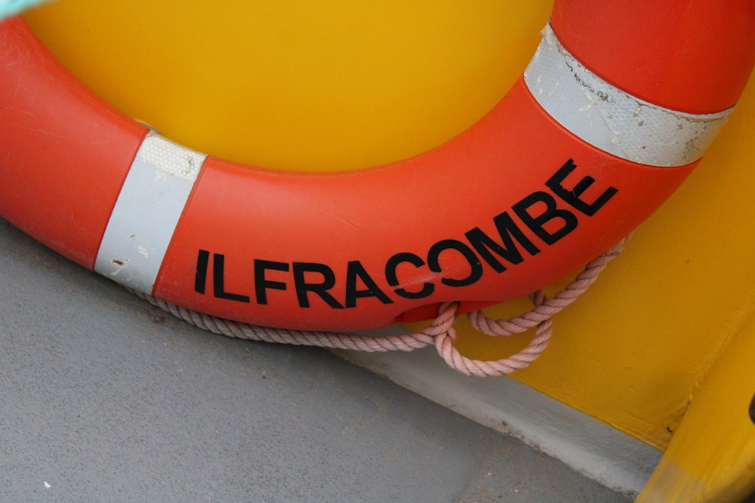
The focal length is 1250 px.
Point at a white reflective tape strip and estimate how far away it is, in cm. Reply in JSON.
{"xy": [614, 111], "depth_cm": 95.5}
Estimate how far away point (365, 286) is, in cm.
106.5
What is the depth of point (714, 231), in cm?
106.2
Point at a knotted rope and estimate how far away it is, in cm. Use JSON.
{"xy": [428, 334], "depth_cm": 112.0}
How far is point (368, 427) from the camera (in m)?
1.160
